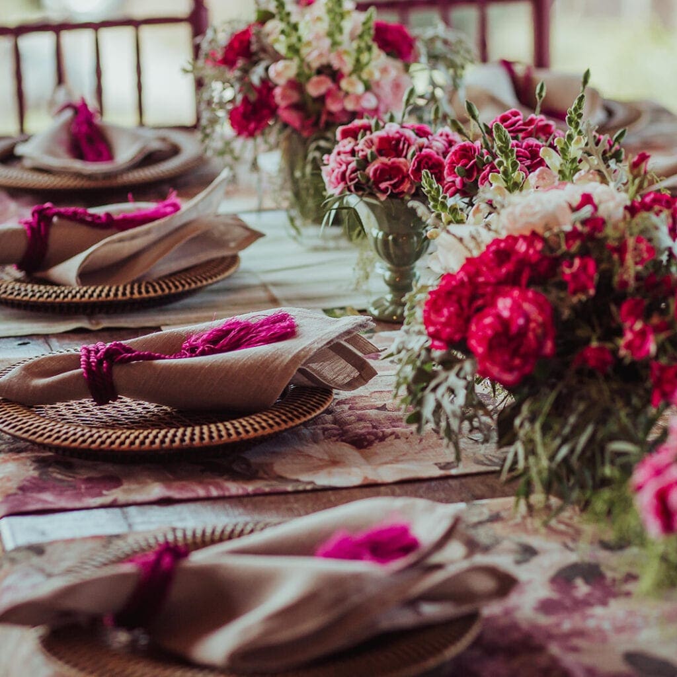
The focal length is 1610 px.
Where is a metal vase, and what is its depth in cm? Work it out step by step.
Pixel: (393, 251)
Opposite edges: (389, 198), (398, 321)
Apparent size = √((398 − 389)² + (321 − 198)²) = 123 px
Real size ≈ 14.0 cm
Distance = focal length × real size / apparent size = 1610 × 14.0 / 123 = 183.3 cm
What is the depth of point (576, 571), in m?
1.271
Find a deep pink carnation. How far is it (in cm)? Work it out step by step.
Pixel: (512, 335)
Opposite edges: (488, 377), (536, 291)
Apparent size = √((536 − 488)² + (377 − 291)²) = 98 px
Real size ≈ 7.9 cm
Distance = focal length × real size / apparent size = 1610 × 7.9 / 98 = 129.8 cm
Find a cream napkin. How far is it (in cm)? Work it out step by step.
Pixel: (116, 136)
Opposite edges: (14, 151), (172, 145)
Apparent size = √((172 − 14)² + (151 − 145)²) = 158 px
Real size ≈ 23.6 cm
Distance = focal length × real size / apparent size = 1610 × 23.6 / 158 = 240.5 cm
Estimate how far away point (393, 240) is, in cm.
182.6
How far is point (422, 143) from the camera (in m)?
1.728
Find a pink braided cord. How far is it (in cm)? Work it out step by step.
Pixel: (190, 348)
Opposite edges: (84, 373), (295, 322)
Apparent size = √((295 − 84)² + (373 − 322)²) = 217 px
Real size ≈ 20.9 cm
Distance = focal length × real size / apparent size = 1610 × 20.9 / 217 = 155.1 cm
